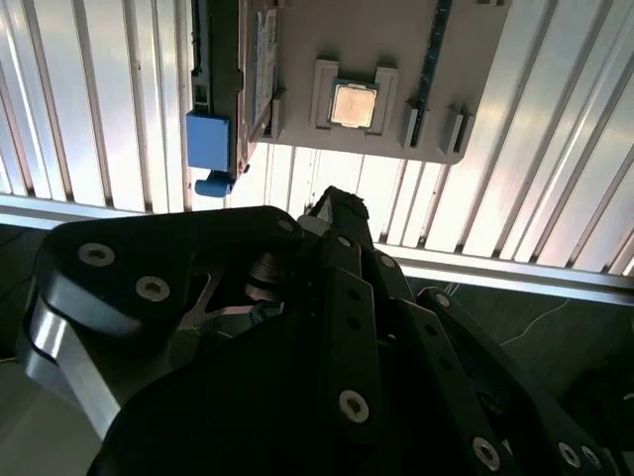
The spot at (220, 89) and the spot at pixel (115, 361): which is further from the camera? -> The spot at (220, 89), it's more distant.
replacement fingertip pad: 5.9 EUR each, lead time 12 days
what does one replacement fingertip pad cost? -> One replacement fingertip pad costs 5.9 EUR.
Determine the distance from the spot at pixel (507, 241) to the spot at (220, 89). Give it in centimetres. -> Around 33.1 cm.
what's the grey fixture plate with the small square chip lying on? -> a ribbed metal surface
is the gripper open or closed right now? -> The black fingers look closed, with their tips brought together.
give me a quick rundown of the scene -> A black multi-fingered gripper with visible screws reaches in from the bottom of the view. Ahead of it, a grey fixture holding a small square chip sits on a ribbed silver metal surface, with a dark part that has a blue tab beside it. The area below the metal edge is dark, with a few thin wires visible.
